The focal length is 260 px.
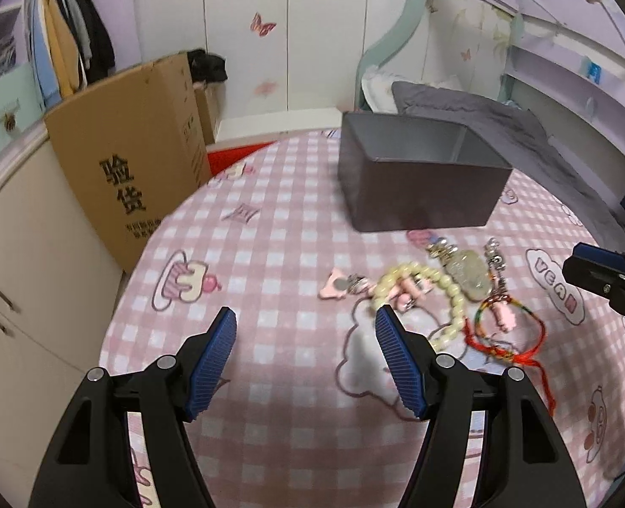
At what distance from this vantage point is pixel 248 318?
157 millimetres

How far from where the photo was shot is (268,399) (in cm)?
12.4

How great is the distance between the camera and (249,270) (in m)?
0.181

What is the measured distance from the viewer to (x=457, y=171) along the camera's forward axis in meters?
0.165

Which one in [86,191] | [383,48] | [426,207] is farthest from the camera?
[383,48]

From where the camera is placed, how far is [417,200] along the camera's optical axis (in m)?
0.185

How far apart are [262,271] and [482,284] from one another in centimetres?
16.0

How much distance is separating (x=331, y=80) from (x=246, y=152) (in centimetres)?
62.0

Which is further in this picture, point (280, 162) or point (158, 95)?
point (158, 95)

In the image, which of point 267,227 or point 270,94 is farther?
point 270,94

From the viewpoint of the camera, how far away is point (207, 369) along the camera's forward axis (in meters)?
0.080

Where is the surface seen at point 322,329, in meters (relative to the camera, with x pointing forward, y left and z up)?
(0.154, -0.006, -0.045)

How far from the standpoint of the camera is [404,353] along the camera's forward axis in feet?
0.277

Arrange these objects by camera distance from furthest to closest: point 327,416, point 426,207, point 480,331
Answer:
point 426,207 > point 480,331 > point 327,416

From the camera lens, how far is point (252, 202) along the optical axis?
0.229m

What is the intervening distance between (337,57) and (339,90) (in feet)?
0.632

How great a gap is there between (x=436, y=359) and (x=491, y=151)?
0.216m

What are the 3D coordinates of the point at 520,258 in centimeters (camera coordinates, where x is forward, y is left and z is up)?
(18.9, -19.5, -0.6)

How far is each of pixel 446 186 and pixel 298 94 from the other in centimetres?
127.9

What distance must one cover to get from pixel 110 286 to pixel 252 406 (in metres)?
1.021

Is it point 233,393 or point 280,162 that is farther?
point 280,162

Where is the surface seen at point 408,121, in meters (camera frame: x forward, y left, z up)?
(0.222, -0.096, 0.129)

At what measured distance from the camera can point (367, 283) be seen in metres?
0.175
